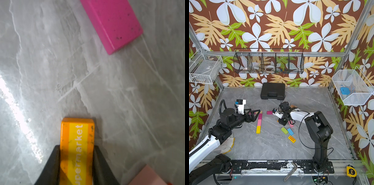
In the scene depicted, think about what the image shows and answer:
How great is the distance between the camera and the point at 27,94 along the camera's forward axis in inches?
3.54

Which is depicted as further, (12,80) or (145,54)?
(145,54)

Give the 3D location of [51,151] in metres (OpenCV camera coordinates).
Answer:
(-0.040, 0.053, 0.096)

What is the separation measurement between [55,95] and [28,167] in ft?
0.228

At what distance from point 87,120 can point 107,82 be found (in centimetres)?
3.8

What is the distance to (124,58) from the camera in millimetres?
105

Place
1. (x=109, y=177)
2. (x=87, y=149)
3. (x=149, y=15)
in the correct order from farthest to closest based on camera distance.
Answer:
(x=149, y=15) → (x=87, y=149) → (x=109, y=177)

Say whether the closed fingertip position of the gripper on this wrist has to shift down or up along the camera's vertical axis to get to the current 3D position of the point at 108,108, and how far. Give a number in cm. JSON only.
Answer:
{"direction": "up", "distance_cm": 3.6}

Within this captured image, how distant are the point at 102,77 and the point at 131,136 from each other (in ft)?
0.199

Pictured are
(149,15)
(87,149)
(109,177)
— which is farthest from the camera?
(149,15)

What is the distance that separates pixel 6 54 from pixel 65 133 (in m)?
0.086

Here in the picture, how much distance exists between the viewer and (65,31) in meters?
0.094

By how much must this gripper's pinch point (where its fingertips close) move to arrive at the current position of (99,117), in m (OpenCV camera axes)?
(0.020, -0.028, 0.008)

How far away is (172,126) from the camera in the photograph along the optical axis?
0.115m

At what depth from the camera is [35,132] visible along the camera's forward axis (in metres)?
0.092

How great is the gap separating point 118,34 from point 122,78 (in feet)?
0.119

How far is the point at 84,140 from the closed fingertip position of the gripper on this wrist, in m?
0.018

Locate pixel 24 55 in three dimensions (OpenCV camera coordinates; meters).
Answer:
(-0.064, -0.032, 0.088)

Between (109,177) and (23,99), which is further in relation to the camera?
(23,99)

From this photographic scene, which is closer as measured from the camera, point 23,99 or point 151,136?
point 23,99

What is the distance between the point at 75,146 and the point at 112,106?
48 mm

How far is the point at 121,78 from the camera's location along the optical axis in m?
0.105

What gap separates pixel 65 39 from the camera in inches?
3.72

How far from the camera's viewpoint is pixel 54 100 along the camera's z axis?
3.72 inches

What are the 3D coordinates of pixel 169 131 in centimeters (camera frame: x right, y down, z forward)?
(7.4, 3.6, 11.5)

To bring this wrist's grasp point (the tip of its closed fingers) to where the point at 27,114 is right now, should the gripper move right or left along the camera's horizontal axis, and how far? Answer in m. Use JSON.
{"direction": "left", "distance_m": 0.048}

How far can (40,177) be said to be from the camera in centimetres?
5.8
